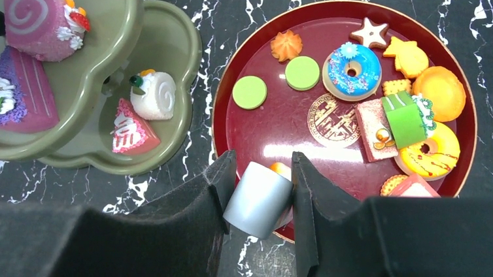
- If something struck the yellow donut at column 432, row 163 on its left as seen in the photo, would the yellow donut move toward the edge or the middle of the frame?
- the edge
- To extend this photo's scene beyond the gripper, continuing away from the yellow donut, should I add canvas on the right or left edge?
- left
